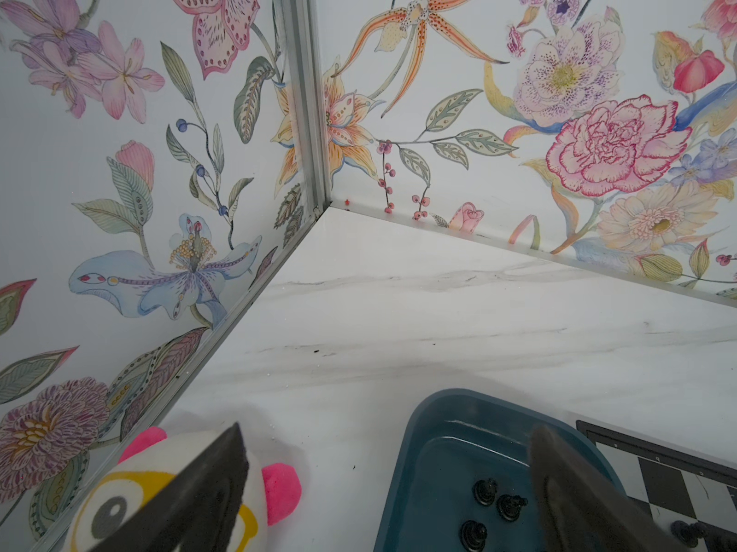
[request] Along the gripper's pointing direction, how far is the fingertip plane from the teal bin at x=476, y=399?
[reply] 12.9 centimeters
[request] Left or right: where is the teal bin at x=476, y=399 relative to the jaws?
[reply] right
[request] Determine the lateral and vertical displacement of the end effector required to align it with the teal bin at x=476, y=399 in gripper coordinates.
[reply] right: 7.8 centimeters, down: 12.5 centimeters
